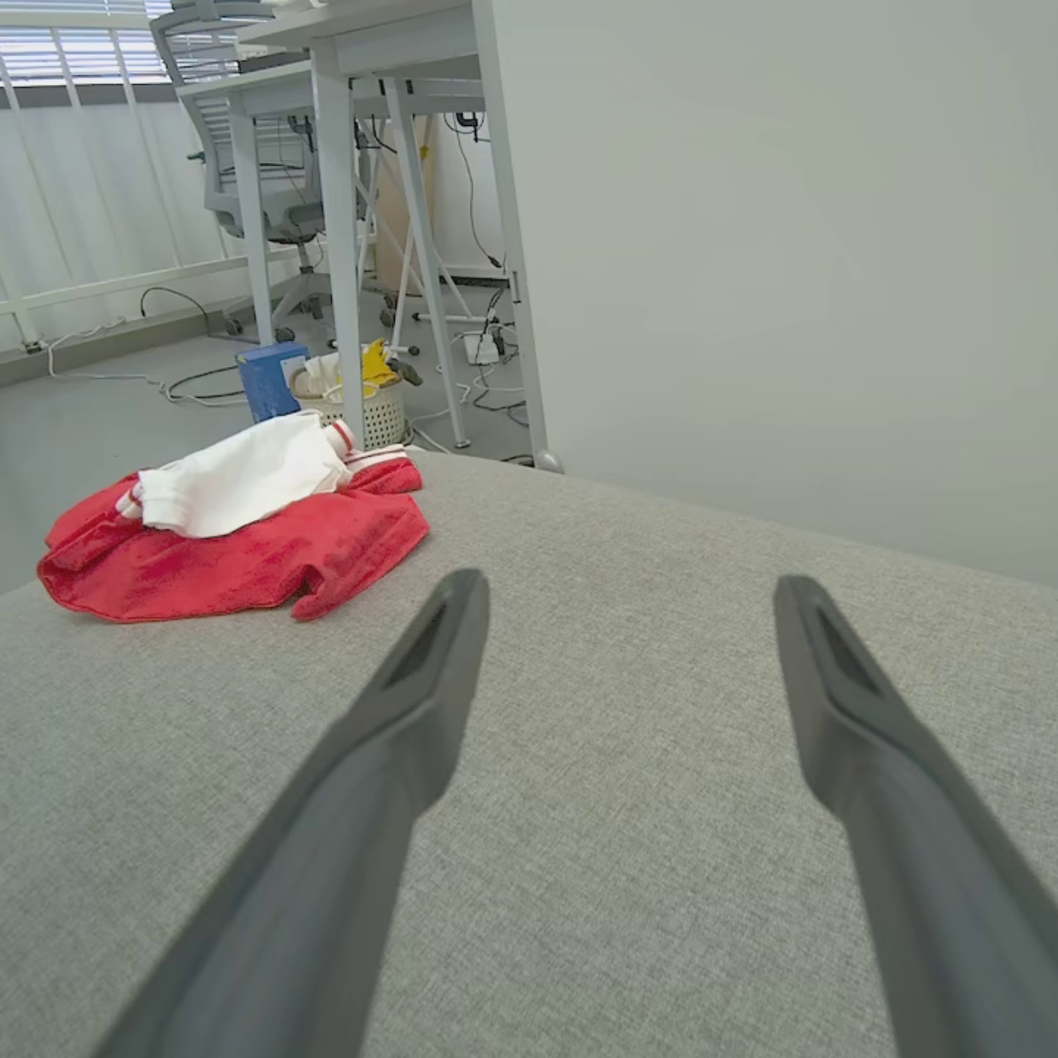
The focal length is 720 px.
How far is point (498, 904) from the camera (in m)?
0.223
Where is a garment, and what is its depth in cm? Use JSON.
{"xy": [127, 570], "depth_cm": 39.4}
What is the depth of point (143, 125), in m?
2.670
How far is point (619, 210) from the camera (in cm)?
67.4
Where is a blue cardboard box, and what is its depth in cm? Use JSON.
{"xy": [271, 365], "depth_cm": 170.6}
